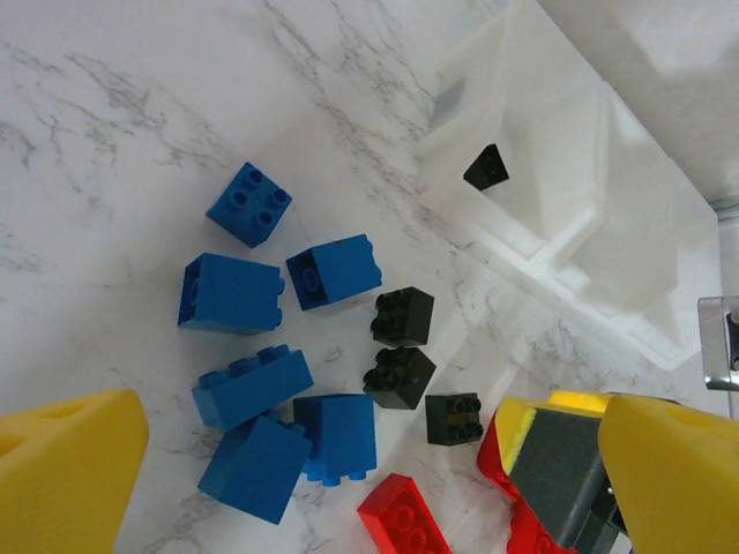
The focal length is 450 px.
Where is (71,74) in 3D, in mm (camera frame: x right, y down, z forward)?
(-142, -96, 214)

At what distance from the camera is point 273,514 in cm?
19.9

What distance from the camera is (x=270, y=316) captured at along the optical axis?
21.7cm

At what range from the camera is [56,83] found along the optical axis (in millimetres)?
210

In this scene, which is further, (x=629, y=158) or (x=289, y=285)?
(x=629, y=158)

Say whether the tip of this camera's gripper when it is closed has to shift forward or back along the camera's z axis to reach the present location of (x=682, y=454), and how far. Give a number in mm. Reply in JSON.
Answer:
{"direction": "back", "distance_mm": 21}

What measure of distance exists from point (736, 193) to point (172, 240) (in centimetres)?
87.4

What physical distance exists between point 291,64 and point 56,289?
19.4 centimetres

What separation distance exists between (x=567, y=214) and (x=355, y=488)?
9.72 inches

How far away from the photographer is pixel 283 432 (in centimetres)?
20.9

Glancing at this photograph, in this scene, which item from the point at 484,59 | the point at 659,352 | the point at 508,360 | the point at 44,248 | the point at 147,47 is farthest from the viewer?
the point at 659,352

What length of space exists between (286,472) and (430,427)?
120 mm

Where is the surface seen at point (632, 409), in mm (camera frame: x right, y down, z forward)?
(51, 26, 87)

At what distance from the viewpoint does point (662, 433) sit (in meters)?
0.079

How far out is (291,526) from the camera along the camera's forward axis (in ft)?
0.769

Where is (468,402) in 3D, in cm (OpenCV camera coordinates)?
(6.6, 8.3, 29.6)

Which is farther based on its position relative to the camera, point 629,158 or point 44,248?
point 629,158

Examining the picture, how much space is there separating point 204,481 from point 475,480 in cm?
19.2

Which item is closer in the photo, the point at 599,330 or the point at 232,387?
the point at 232,387

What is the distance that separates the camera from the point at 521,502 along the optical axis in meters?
0.327

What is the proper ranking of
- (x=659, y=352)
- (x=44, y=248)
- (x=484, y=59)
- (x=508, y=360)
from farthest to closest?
1. (x=659, y=352)
2. (x=508, y=360)
3. (x=484, y=59)
4. (x=44, y=248)

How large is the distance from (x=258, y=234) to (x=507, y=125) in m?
0.292

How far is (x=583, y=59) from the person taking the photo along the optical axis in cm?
37.2

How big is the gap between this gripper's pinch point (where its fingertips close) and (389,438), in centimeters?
20.0

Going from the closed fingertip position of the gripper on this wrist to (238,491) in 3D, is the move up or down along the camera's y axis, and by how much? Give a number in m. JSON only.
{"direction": "down", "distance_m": 0.063}

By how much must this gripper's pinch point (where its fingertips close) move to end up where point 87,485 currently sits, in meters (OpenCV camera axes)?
(-0.048, 0.006, -0.020)

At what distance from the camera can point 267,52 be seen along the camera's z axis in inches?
11.15
